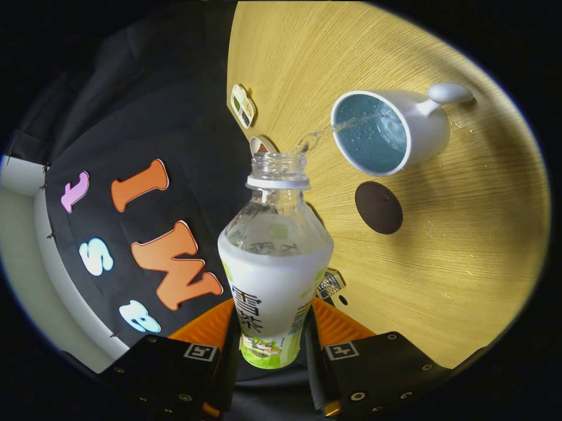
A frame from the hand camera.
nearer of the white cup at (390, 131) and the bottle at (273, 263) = bottle
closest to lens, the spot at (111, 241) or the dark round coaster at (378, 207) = dark round coaster at (378, 207)
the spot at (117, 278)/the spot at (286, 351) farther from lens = spot at (117, 278)
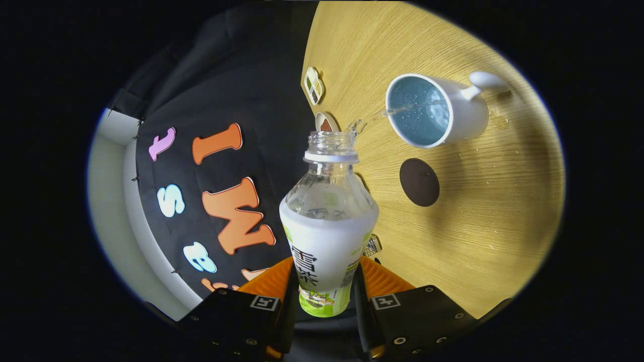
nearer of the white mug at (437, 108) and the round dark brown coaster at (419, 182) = white mug
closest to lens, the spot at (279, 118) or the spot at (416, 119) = spot at (416, 119)
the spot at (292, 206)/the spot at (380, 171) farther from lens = spot at (380, 171)
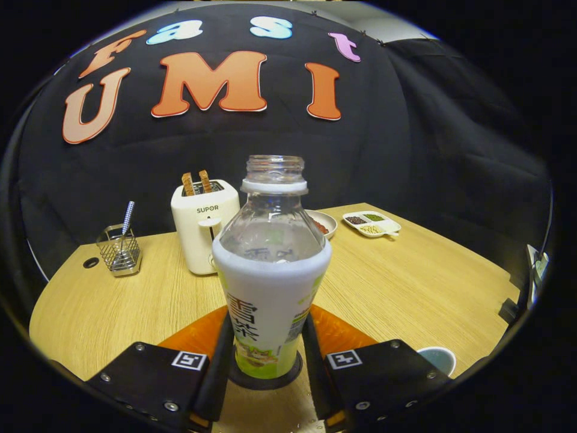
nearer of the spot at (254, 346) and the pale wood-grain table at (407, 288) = spot at (254, 346)
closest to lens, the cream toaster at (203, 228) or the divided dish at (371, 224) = cream toaster
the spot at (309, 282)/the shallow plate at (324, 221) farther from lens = shallow plate at (324, 221)
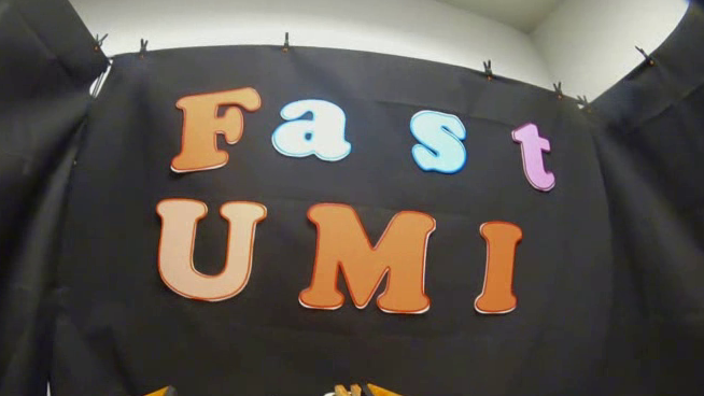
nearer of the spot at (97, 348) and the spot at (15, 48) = spot at (15, 48)
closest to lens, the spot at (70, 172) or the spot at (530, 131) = spot at (70, 172)
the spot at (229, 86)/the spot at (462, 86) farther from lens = spot at (462, 86)
